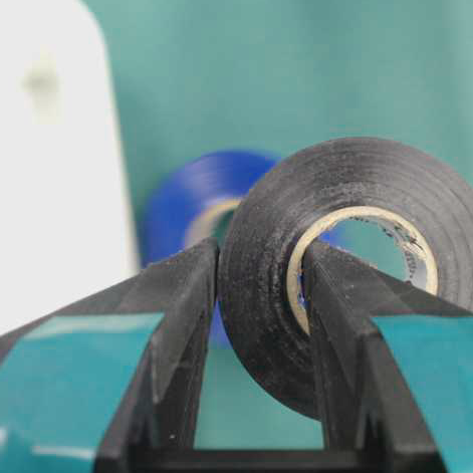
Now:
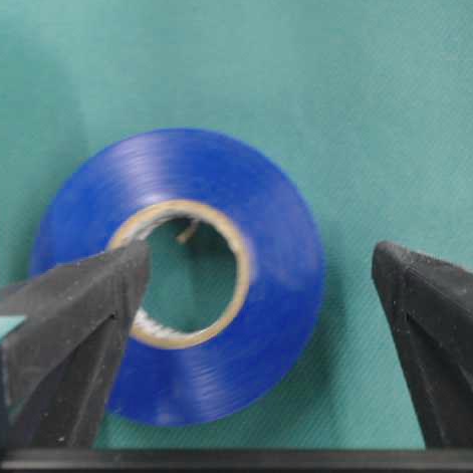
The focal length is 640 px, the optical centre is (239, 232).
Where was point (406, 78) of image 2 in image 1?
[393, 118]
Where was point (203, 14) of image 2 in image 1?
[249, 71]
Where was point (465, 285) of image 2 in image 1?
on the gripper
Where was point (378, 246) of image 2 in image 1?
moved
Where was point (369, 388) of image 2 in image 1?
hidden
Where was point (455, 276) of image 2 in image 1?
on the gripper
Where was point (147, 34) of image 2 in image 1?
[209, 85]
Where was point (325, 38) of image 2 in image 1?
[336, 89]
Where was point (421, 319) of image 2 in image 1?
on the gripper
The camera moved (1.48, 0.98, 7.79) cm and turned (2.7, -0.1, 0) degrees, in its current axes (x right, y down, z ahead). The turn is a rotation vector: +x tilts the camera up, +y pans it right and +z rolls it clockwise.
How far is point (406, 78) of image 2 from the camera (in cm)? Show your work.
In image 1: (393, 118)
Lens distortion: small
Without the rotation = (393, 118) rotated by (-2.7, 0.1, 0) degrees = (393, 149)
Disparity in y = 149 - 78 = 71 px
Pixels from centre = 149 - 232 = -83 px
Depth = (focal length * move down - pixels from centre * move ahead) / disparity = (640 * 0.98 - (-83) * 7.79) / 71 = (627.2 - (-646.57)) / 71 = 1273.77 / 71 = 17.9 cm
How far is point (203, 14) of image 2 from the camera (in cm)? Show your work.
In image 1: (249, 71)
Lens distortion: small
Without the rotation = (249, 71) rotated by (-2.7, 0.1, 0) degrees = (250, 103)
Disparity in y = 103 - 14 = 89 px
Pixels from centre = 103 - 232 = -129 px
Depth = (focal length * move down - pixels from centre * move ahead) / disparity = (640 * 0.98 - (-129) * 7.79) / 89 = (627.2 - (-1004.91)) / 89 = 1632.11 / 89 = 18.3 cm
